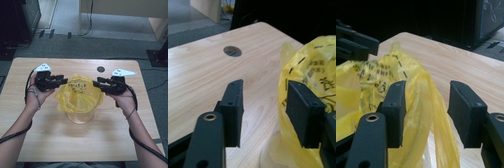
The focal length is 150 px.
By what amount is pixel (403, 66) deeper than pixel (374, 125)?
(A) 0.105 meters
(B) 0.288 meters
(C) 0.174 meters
A
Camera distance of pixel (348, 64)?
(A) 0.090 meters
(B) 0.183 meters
B
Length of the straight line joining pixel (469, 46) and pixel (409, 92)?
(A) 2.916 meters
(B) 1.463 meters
B
